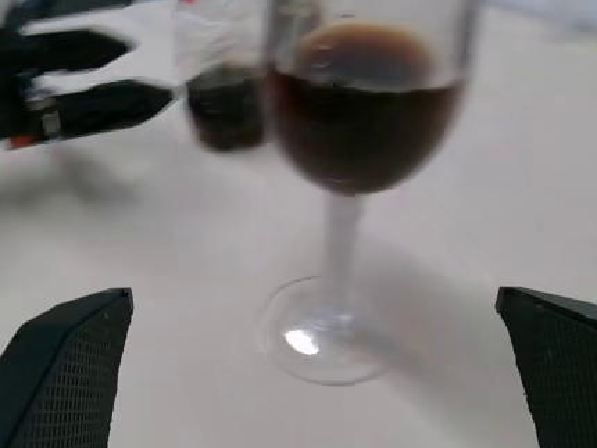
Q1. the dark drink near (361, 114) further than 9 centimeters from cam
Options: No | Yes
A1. Yes

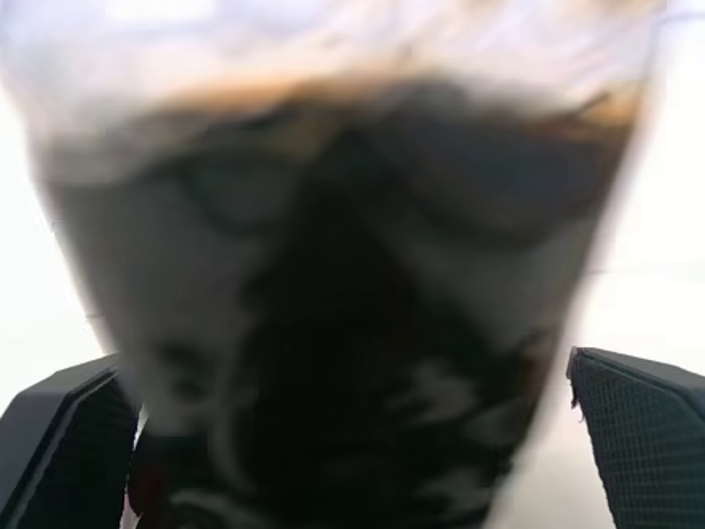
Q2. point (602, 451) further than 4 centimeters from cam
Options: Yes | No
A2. Yes

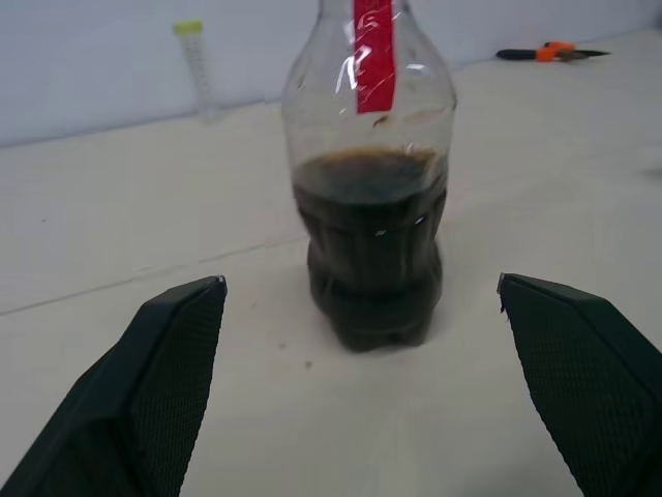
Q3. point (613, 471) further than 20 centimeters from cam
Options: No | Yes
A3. No

